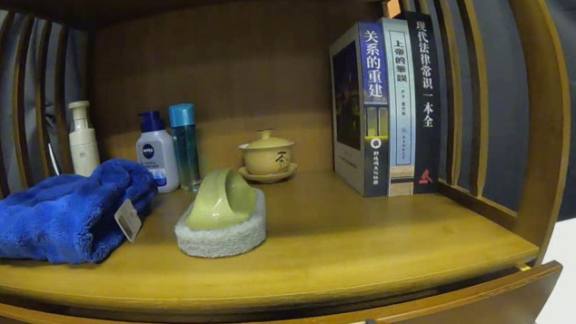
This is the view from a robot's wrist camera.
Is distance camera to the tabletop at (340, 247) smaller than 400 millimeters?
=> yes
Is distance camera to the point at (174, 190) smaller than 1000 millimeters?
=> yes
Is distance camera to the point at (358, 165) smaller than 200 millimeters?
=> no
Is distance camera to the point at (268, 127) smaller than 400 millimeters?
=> no
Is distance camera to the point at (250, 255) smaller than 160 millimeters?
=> no
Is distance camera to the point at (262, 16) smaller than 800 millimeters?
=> yes
